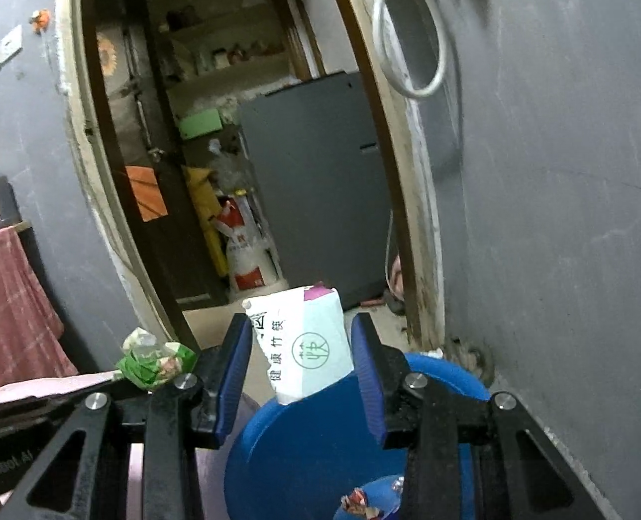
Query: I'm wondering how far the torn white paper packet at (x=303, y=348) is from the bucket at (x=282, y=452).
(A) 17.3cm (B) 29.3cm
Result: B
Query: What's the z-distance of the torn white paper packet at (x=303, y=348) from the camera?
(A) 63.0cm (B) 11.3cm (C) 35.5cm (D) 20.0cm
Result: B
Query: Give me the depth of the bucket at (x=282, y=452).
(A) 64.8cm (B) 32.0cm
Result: B
